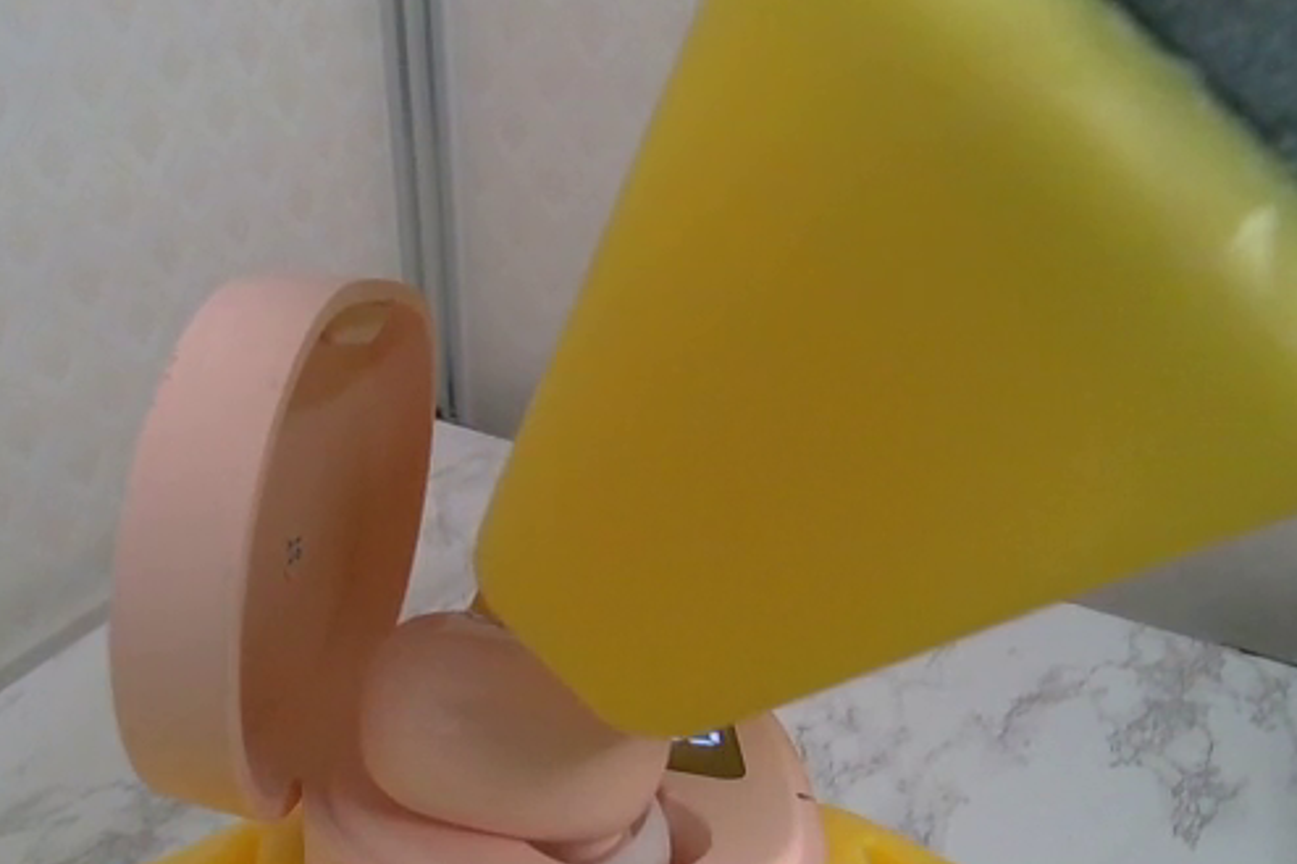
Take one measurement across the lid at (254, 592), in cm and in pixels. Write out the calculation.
Physical span ≈ 3.7 cm
Endpoints: (209, 804), (322, 280)
Apparent span = √((322 − 209)² + (804 − 280)²) = 536 px
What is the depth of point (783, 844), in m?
0.071
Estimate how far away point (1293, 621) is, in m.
0.662
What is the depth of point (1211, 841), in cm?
49.9
